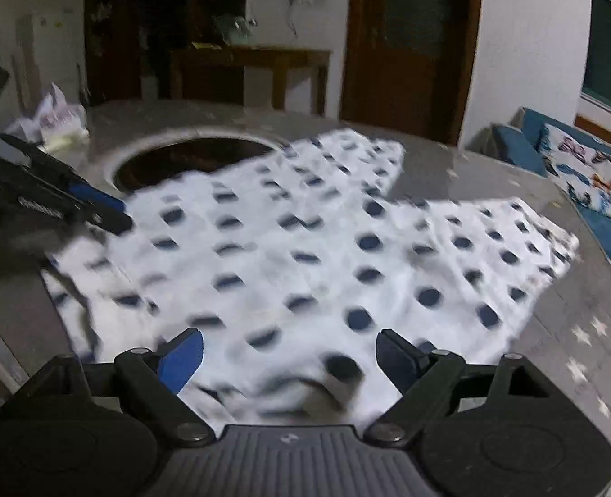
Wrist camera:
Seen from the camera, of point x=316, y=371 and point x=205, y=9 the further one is point x=205, y=9.
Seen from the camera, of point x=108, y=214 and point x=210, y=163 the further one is point x=210, y=163.
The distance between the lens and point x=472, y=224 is 34.5 cm.
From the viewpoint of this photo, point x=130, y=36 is 278.0 cm away.
